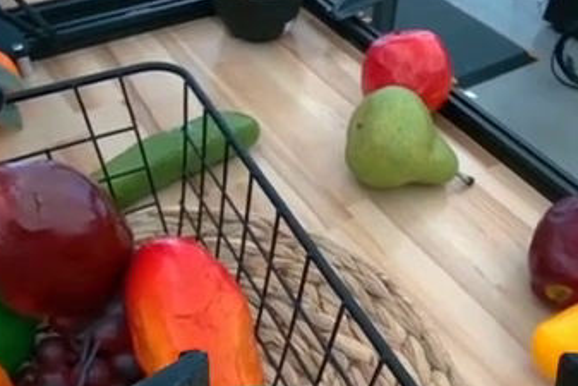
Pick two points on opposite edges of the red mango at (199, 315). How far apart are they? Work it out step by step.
Physical size ≈ 5.8 cm
Endpoints: (131, 330), (247, 305)
Apparent size = sqrt((247 - 131)^2 + (330 - 305)^2) = 119 px
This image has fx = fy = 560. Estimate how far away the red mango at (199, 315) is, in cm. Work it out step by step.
Distance = focal length * physical size / apparent size = 560 * 5.8 / 119 = 27.3 cm
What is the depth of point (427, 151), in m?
0.433
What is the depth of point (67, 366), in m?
0.285
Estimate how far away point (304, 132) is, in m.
0.506
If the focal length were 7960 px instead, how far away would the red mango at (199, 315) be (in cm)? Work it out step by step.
Distance = focal length * physical size / apparent size = 7960 * 5.8 / 119 = 388.0 cm
